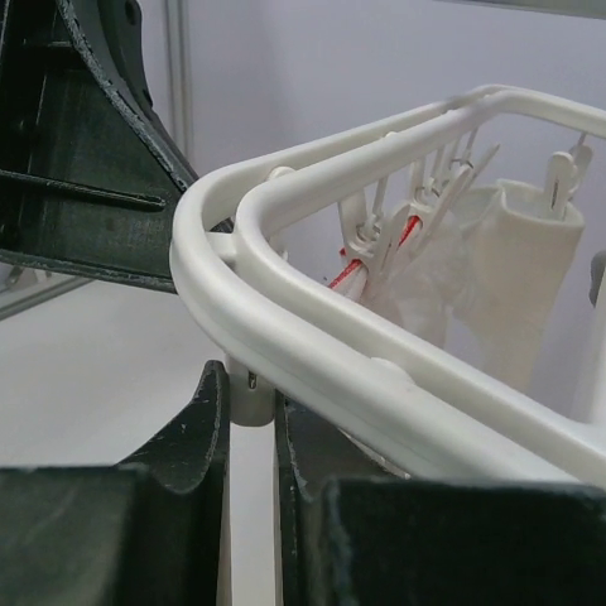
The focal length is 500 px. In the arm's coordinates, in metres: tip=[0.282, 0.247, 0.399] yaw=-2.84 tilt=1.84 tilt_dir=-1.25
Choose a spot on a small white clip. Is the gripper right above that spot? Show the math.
Small white clip: at (249, 397)
Where the gripper would land: (257, 374)
Gap right in the picture ≈ -0.003 m
Gap up in the picture ≈ -0.020 m
Picture right, in the arm's axes = (cos(yaw), sin(yaw)) = (cos(-2.84), sin(-2.84)) = (-0.955, -0.297)
Picture up, in the arm's axes = (-sin(yaw), cos(yaw)) = (0.297, -0.955)
Move = gap right * picture right + gap up * picture up = -0.003 * (-0.955, -0.297) + (-0.020) * (0.297, -0.955) = (-0.003, 0.020) m
New position = tip + move = (0.282, 0.247) + (-0.003, 0.020) = (0.279, 0.267) m
Length of the move = sqrt((-0.003)^2 + 0.020^2) = 0.02022 m
Lined up (within 0.02 m)? 0.02022 >= 0.02, so no
